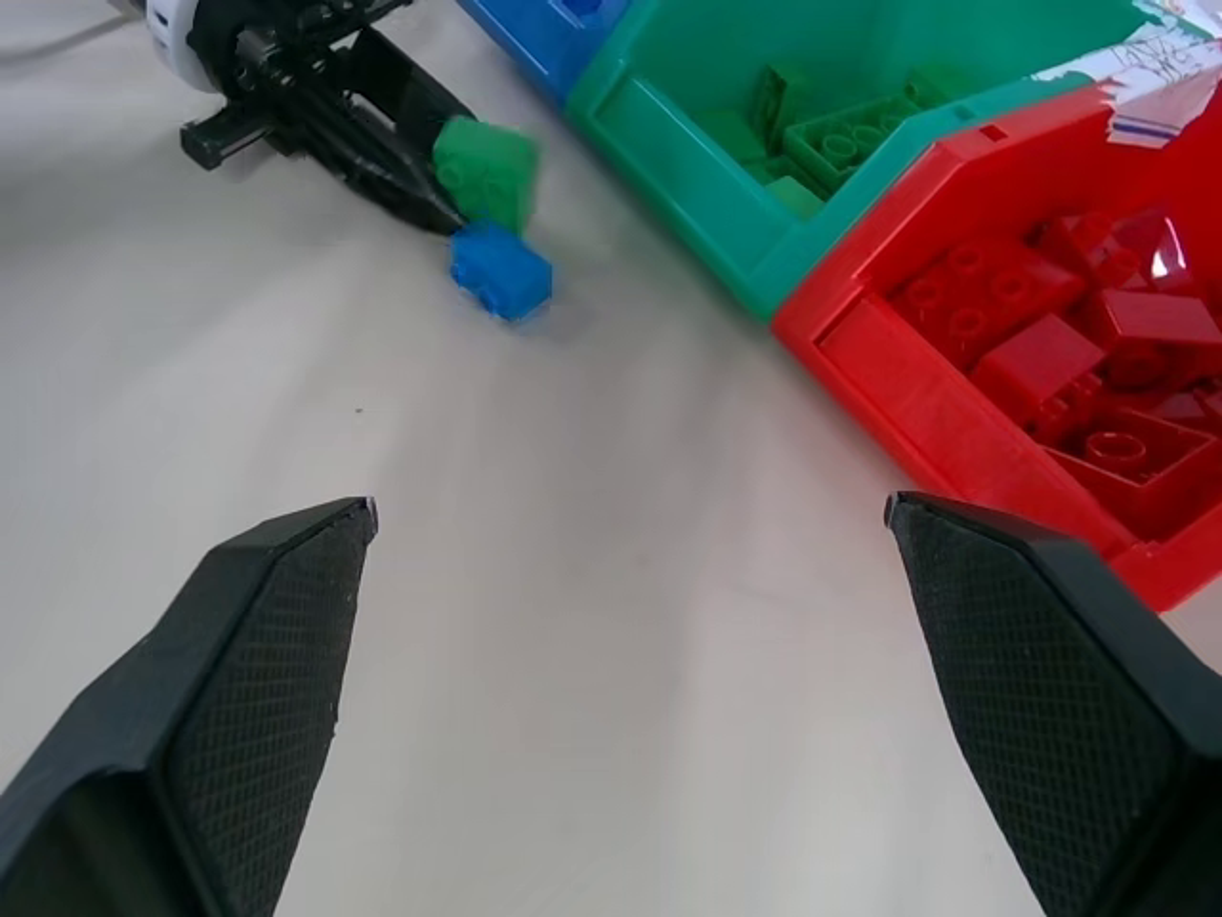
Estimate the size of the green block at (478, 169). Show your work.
Actual size: about 3.5 cm
Edge pixels: (433, 155), (533, 187)
Size in the image = sqrt((533 - 433)^2 + (187 - 155)^2) = 105 px
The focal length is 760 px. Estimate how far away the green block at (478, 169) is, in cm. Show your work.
Depth = focal length * actual size / size in the image = 760 * 3.5 / 105 = 25.3 cm
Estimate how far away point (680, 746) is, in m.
0.188
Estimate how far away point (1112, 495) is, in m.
0.194
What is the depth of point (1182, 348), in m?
0.230
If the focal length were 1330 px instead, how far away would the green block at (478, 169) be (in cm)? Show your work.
Depth = focal length * actual size / size in the image = 1330 * 3.5 / 105 = 44.3 cm
